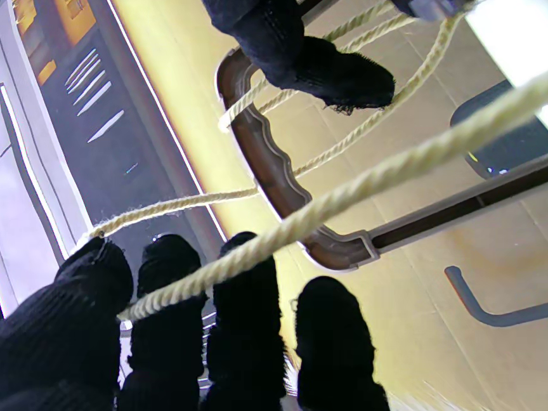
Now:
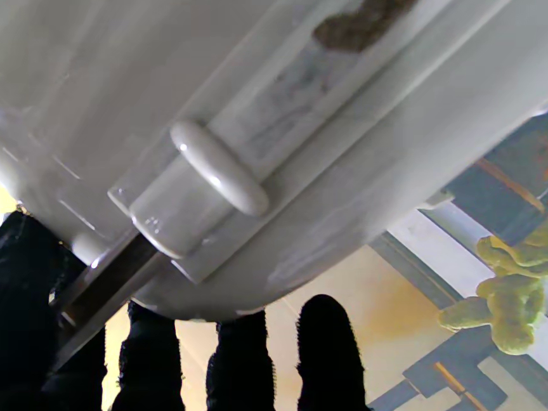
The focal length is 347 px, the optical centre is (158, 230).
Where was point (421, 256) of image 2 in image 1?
out of view
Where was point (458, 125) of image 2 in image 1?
out of view
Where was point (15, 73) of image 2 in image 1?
out of view
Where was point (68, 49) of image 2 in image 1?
out of view
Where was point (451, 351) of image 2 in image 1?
out of view
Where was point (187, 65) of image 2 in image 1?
out of view
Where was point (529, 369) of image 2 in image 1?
out of view
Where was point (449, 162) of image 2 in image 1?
out of view
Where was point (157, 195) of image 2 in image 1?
out of view
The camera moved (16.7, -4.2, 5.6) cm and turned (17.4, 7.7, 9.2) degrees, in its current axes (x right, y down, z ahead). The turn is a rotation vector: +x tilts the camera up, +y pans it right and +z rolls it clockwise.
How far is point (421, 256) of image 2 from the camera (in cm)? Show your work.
Match in image 1: out of view, so can't triangulate
Depth by eye ~ 24.6 cm
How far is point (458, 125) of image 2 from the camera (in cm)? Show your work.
Match in image 1: out of view, so can't triangulate
Depth by eye ~ 6.2 cm
